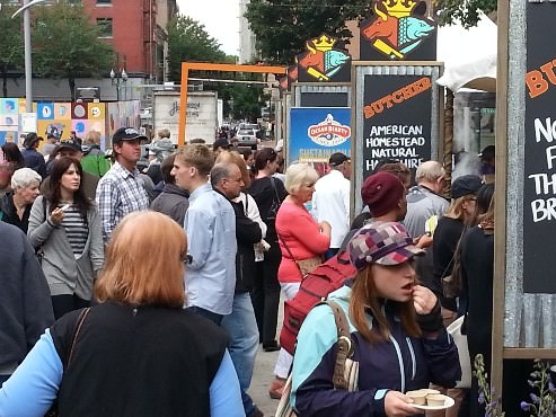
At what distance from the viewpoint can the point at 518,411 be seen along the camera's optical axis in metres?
6.27

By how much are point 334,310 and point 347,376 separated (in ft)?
0.75

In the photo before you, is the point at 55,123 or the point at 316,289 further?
the point at 55,123

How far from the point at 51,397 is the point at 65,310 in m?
4.06

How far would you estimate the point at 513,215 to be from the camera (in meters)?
4.89

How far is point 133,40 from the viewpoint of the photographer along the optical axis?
78.5m

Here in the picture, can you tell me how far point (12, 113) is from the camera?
37.9 meters

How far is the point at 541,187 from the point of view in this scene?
4.86 meters

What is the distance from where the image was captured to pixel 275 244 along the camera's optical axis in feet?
36.2

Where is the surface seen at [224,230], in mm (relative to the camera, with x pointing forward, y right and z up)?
(7378, -341, -142)

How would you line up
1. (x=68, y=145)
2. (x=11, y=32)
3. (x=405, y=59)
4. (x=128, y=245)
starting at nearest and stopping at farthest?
(x=128, y=245) → (x=68, y=145) → (x=405, y=59) → (x=11, y=32)

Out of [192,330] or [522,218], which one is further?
[522,218]

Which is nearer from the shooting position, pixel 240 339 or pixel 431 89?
pixel 240 339

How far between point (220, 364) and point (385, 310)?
2.17 ft

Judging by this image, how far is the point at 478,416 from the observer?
656cm

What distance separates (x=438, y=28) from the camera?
42.7 ft

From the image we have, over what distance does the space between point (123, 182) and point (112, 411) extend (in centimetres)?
507

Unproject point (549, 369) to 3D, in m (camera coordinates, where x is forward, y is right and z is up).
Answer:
(5.47, 1.31, -0.78)

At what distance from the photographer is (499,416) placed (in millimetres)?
4582

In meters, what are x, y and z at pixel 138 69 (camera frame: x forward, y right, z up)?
(79.05, -9.62, 9.59)

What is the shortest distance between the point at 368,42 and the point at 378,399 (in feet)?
30.1

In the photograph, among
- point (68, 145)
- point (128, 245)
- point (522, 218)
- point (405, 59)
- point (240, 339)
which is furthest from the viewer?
point (405, 59)

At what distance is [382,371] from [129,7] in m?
76.7
